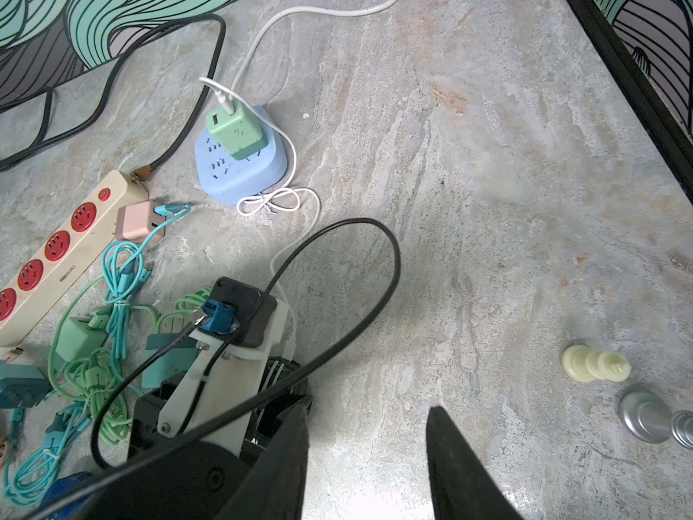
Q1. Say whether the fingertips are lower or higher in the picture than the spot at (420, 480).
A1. higher

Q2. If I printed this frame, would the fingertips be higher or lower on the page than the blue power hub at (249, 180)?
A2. lower

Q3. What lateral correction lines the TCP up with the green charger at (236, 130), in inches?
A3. 5.2 inches to the left

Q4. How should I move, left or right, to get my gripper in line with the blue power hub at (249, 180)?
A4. left

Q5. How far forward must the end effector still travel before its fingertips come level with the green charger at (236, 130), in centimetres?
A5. approximately 25.7 centimetres

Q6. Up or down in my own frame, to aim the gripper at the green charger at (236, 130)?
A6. up

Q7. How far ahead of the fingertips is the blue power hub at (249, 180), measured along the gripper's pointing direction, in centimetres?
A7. approximately 26.7 centimetres

